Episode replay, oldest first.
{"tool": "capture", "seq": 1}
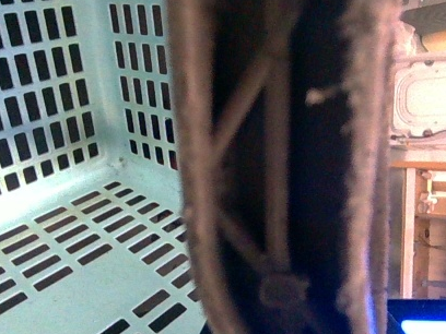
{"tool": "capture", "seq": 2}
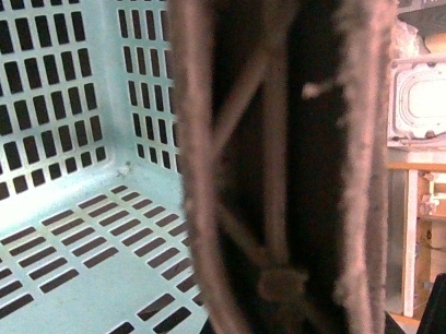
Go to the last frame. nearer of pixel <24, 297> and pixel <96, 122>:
pixel <24, 297>
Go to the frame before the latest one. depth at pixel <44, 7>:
11.8 inches
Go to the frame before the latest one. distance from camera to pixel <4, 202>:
12.9 inches
